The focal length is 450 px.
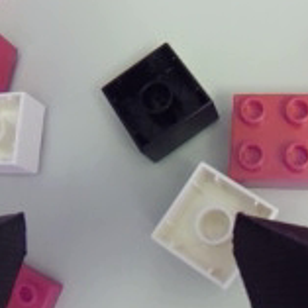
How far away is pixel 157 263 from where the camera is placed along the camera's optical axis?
17.0 cm

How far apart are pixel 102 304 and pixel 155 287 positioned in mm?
23

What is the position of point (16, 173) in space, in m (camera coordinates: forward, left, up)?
(0.196, 0.062, -0.010)

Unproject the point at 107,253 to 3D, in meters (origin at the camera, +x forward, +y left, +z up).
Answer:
(0.177, 0.019, -0.041)

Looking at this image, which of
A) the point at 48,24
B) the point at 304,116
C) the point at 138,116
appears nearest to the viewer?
the point at 304,116

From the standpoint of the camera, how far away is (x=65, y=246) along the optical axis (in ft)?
0.598

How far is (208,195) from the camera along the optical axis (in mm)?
153

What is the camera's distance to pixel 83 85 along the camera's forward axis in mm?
198

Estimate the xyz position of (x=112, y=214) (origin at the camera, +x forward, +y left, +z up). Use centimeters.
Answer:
(18.0, 1.7, -2.5)

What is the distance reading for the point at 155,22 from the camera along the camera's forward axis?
19.6 centimetres

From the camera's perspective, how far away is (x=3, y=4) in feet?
0.743

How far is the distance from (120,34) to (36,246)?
0.103m

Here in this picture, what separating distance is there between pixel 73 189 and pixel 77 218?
1.3 cm

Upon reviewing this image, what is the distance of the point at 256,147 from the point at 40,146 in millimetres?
93

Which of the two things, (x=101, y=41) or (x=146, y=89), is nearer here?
(x=146, y=89)

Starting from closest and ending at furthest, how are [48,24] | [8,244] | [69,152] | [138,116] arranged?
[8,244] < [138,116] < [69,152] < [48,24]

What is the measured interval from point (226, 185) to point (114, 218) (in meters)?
0.052

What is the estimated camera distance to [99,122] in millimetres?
192

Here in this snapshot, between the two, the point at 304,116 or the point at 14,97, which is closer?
the point at 304,116

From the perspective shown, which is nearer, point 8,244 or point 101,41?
point 8,244

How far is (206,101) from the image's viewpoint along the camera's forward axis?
0.519 feet

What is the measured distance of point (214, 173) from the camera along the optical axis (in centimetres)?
14.9
